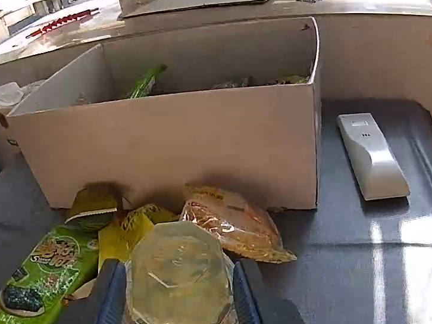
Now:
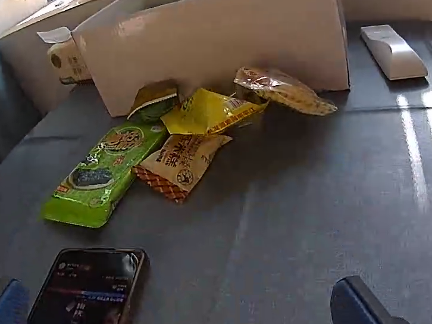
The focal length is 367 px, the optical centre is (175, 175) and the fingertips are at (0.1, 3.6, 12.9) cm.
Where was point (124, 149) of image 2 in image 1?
[58, 266]
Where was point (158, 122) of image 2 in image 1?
[96, 237]
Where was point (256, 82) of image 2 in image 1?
[205, 225]
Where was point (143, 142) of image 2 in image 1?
[78, 261]
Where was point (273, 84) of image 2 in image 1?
[224, 230]
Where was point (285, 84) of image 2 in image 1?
[238, 231]
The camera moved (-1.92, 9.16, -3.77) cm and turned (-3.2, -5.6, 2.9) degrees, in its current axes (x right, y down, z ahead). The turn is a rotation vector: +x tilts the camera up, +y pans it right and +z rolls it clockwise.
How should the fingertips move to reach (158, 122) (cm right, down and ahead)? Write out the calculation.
Match in image 1: (96, 237)
Lens distortion: small
With the camera's turn undone = (96, 237) rotated by (3.2, 5.6, -2.9) degrees = (136, 218)
Shift in y = 218 - 122 = 96 px
Pixels from centre = 218 - 175 = 43 px
Depth = (focal length × move down - pixels from centre × move ahead) / shift = (367 × 9.16 - 43 × (-3.77)) / 96 = (3361.72 - (-162.11)) / 96 = 3523.83 / 96 = 36.7 cm
Right of the camera = (x - centre x) × depth / focal length = (158 - 175) × 36.7 / 367 = -1.7 cm
Down from the camera = (y - centre y) × depth / focal length = (122 - 175) × 36.7 / 367 = -5.3 cm
From the fingertips = (right, down, depth) - fingertips = (-1.7, -5.3, 36.7) - (0.1, 3.6, 12.9) = (-1.8, -8.9, 23.8) cm
Between the fingers? no
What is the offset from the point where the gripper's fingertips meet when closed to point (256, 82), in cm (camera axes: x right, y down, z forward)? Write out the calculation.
Match in image 1: (205, 225)
Lens distortion: small
With the camera's turn undone = (205, 225) rotated by (3.2, 5.6, -2.9) degrees = (243, 202)
Shift in y = 202 - 82 = 120 px
Pixels from centre = 202 - 175 = 27 px
Depth = (focal length × move down - pixels from centre × move ahead) / shift = (367 × 9.16 - 27 × (-3.77)) / 120 = (3361.72 - (-101.79)) / 120 = 3463.51 / 120 = 28.9 cm
Right of the camera ≈ 6.6 cm
Down from the camera ≈ -7.6 cm
From the fingertips = (right, down, depth) - fingertips = (6.6, -7.6, 28.9) - (0.1, 3.6, 12.9) = (6.5, -11.2, 16.0) cm
Between the fingers? no
